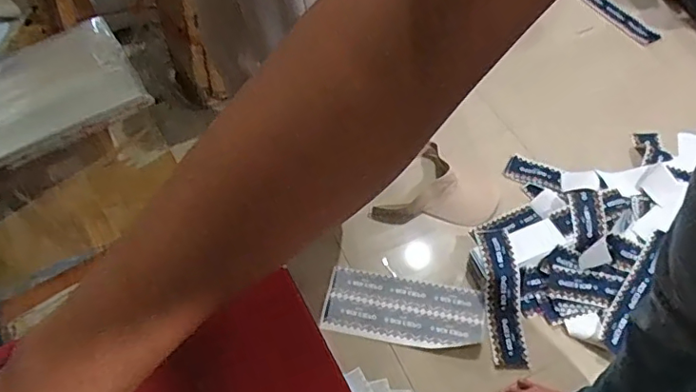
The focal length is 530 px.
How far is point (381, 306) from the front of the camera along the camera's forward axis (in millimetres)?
1217

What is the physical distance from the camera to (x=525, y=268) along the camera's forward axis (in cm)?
119.5

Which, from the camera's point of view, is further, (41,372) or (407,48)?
(407,48)

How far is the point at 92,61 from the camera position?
0.589 m

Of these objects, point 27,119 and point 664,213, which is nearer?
point 27,119

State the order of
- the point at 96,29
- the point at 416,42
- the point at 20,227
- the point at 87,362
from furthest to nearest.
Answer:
the point at 96,29
the point at 20,227
the point at 416,42
the point at 87,362

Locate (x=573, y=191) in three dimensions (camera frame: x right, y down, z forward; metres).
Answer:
(0.551, -0.011, 1.299)

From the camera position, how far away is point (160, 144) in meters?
0.560

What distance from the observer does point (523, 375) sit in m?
1.119

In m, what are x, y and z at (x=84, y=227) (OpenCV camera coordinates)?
(-0.256, 0.031, 0.513)

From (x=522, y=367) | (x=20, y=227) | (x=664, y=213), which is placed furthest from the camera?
(x=664, y=213)

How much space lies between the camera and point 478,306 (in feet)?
3.935

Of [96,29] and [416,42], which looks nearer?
[416,42]

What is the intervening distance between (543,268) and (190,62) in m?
1.081

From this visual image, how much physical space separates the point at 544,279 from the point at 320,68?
1053 millimetres

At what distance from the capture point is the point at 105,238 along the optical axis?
1.653 ft

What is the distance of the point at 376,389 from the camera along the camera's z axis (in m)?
1.102

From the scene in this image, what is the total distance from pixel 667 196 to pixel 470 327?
0.606 meters

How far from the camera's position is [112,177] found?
0.534m

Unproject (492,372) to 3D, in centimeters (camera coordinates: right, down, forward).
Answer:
(30.3, 37.0, 112.3)

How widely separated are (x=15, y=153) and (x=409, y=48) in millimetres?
459

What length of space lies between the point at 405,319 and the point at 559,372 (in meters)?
0.335

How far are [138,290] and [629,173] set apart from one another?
54.66 inches
